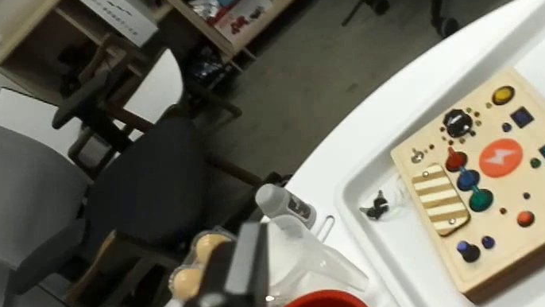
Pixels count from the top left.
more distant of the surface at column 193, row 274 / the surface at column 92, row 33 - the surface at column 92, row 33
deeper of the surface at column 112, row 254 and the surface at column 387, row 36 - the surface at column 387, row 36
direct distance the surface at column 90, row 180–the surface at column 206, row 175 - 0.71m
